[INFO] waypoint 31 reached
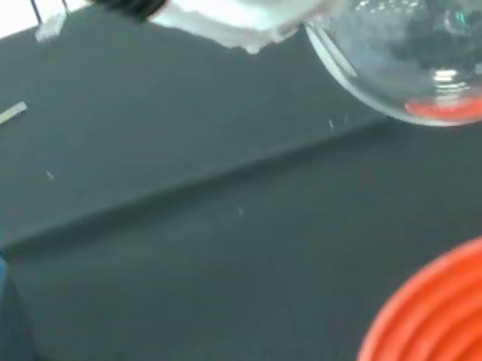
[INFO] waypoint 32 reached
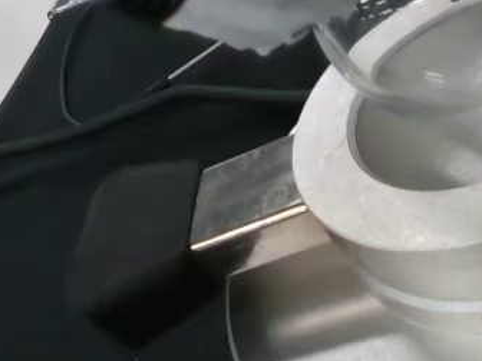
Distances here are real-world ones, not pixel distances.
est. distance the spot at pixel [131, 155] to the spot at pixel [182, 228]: 27 cm
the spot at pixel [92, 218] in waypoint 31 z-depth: 46 cm
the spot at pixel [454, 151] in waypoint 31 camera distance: 39 cm
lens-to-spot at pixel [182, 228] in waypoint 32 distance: 19 cm
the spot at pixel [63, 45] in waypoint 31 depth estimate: 70 cm
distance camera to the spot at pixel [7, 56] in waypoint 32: 266 cm
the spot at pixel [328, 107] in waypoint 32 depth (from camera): 18 cm
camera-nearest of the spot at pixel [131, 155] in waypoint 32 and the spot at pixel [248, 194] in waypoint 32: the spot at pixel [248, 194] in waypoint 32
